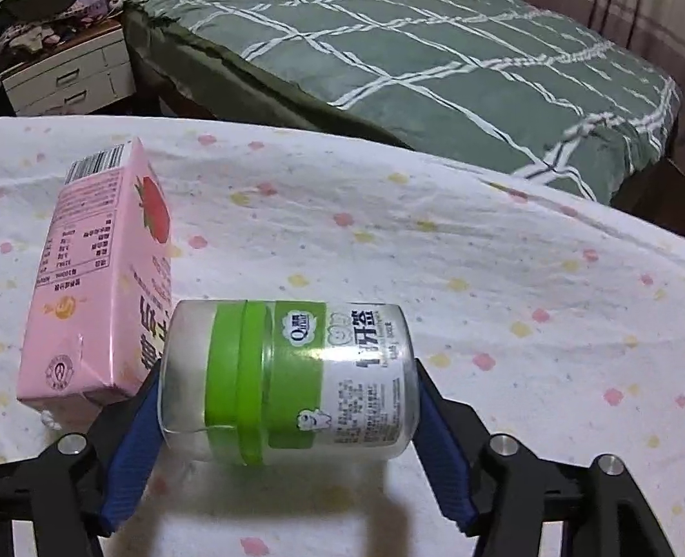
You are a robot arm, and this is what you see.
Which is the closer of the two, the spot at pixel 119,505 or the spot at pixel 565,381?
The spot at pixel 119,505
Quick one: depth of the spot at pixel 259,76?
~0.765 m
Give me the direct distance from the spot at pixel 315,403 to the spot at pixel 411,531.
~0.068 m
